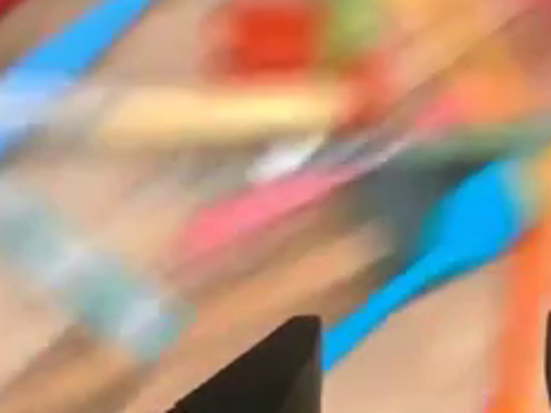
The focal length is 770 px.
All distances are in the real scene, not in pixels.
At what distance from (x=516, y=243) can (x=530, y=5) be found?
15.0 centimetres

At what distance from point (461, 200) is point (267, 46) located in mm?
118

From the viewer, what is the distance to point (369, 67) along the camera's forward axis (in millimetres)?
383

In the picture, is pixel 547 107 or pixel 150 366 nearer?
pixel 150 366

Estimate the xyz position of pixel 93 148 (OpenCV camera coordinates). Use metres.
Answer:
(-0.075, -0.024, 0.334)

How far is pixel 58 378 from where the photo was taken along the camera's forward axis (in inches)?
11.94

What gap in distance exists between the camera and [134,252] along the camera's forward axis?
12.84 inches

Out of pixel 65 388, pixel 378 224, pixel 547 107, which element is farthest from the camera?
pixel 547 107

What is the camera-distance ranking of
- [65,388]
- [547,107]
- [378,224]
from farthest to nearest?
1. [547,107]
2. [378,224]
3. [65,388]

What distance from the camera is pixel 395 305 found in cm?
34.8

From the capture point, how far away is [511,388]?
36.2cm

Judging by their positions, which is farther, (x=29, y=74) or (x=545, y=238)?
(x=545, y=238)

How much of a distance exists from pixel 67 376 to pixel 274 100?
0.14 m

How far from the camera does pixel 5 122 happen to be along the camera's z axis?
1.019 feet

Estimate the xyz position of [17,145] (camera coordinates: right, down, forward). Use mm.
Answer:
(-101, -24, 321)

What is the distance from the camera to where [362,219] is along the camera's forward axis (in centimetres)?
35.9

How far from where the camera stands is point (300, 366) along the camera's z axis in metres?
0.09

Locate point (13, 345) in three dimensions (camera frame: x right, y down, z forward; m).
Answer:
(-0.098, 0.052, 0.303)

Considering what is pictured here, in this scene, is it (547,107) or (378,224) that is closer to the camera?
(378,224)

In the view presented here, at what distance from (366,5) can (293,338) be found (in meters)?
0.33

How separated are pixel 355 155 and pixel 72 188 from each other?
12.7cm

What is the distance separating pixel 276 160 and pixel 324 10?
86 mm

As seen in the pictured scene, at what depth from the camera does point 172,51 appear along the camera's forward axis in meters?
0.36
